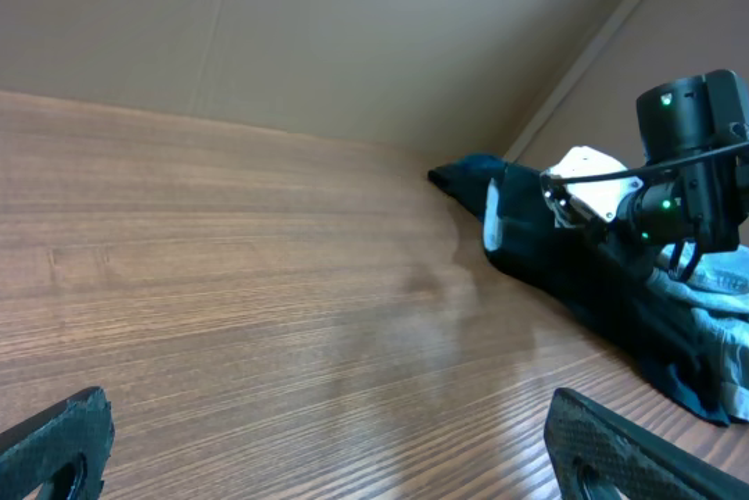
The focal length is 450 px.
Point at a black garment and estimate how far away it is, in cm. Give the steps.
Location: (545, 256)
Edges: (455, 162), (727, 416)
Size in pixels = sqrt((727 - 455)**2 + (416 - 162)**2) = 372 px
Real size ~ 50.0 cm
Depth = focal length * real size / size in pixels = 450 * 50.0 / 372 = 60.5 cm
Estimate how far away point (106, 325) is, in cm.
30.3
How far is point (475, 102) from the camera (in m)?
0.886
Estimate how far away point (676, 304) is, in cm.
53.9
